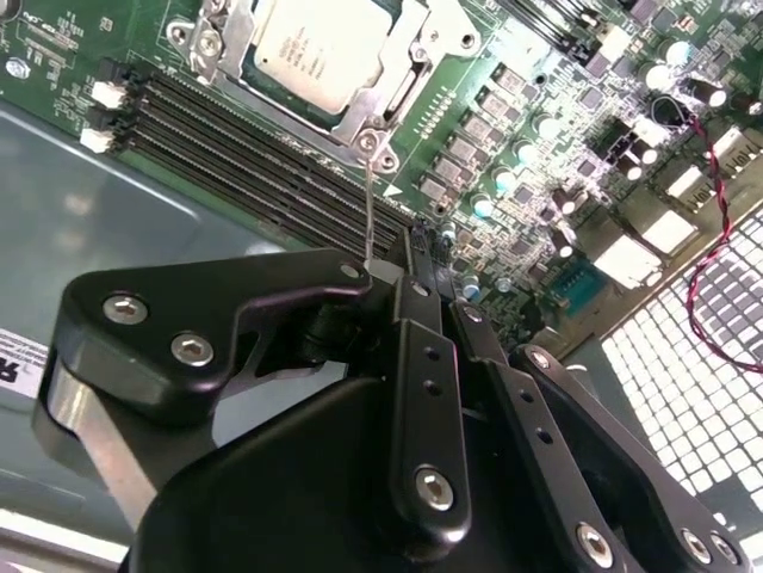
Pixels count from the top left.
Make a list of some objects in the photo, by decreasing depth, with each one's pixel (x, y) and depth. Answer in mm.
1. black RAM slot: [177, 160], 204 mm
2. black RAM slot: [227, 149], 200 mm
3. green motherboard: [521, 145], 191 mm
4. black RAM slot: [192, 100], 190 mm
5. metal mesh grille: [702, 417], 153 mm

